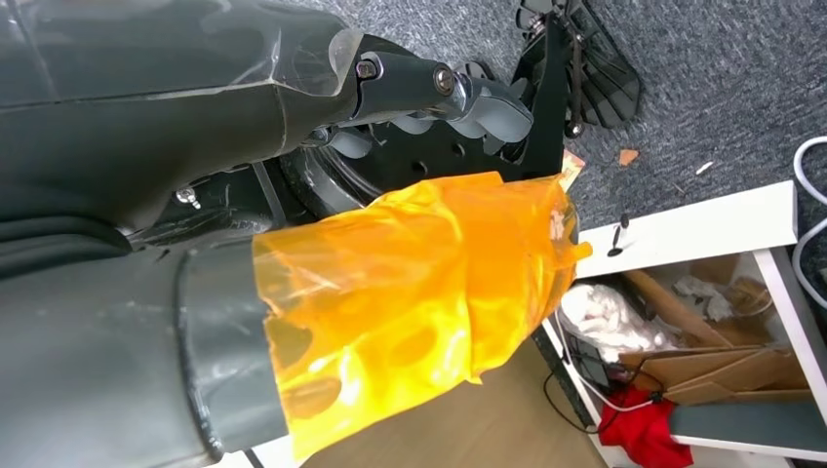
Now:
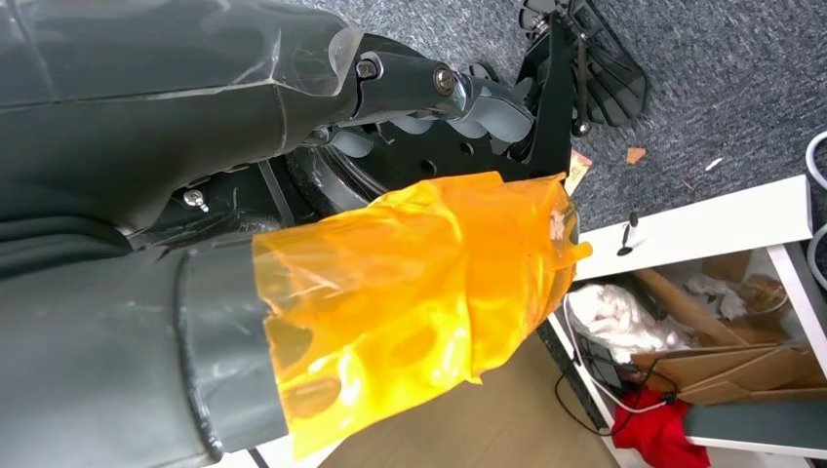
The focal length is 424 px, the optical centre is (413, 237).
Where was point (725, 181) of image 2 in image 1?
[714, 185]
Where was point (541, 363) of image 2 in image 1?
[531, 361]
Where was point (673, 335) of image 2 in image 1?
[660, 336]
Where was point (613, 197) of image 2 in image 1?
[605, 198]
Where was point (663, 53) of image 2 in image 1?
[658, 56]
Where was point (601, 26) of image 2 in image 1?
[597, 28]
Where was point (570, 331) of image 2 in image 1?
[559, 330]
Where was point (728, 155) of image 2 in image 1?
[718, 159]
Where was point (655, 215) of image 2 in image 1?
[646, 217]
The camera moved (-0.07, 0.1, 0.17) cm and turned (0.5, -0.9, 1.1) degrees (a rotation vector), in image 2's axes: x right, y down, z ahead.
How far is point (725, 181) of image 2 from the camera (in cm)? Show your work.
In image 1: (714, 185)
Lens distortion: small
Corrected for the turn = (714, 185) rotated by (-0.5, 0.9, -1.1) degrees = (723, 182)
Disparity in x = 723 - 725 = -2 px, too small to triangulate
Depth ≈ 57.9 cm
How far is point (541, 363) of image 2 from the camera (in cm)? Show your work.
In image 1: (531, 361)
Lens distortion: small
Corrected for the turn = (531, 361) rotated by (-0.5, 0.9, -1.1) degrees = (541, 363)
Disparity in x = 541 - 541 = 0 px, too small to triangulate
Depth ≈ 88.3 cm
